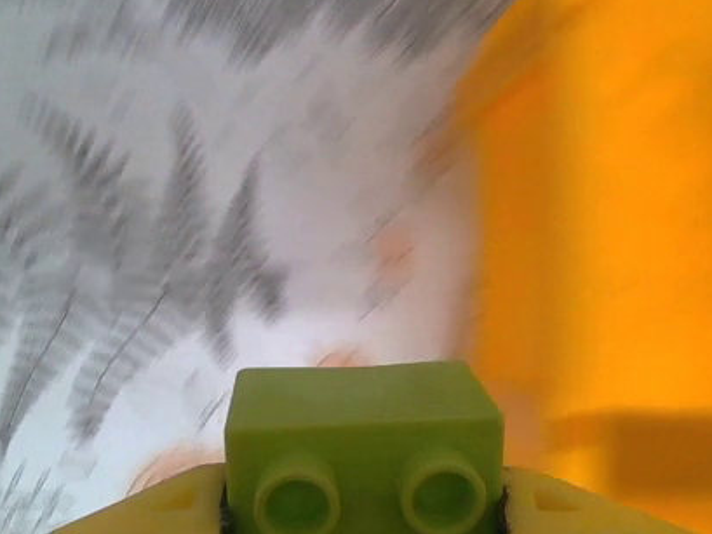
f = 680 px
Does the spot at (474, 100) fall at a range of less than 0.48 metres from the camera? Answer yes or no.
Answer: yes
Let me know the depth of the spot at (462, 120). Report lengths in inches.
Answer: 8.6 inches, roughly.
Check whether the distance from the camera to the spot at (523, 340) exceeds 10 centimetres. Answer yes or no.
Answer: yes
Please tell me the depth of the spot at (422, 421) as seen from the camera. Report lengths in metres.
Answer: About 0.076 metres from the camera.
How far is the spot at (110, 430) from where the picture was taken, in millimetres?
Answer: Roughly 193 millimetres from the viewpoint.
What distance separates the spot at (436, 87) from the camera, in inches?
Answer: It's about 8.6 inches away.
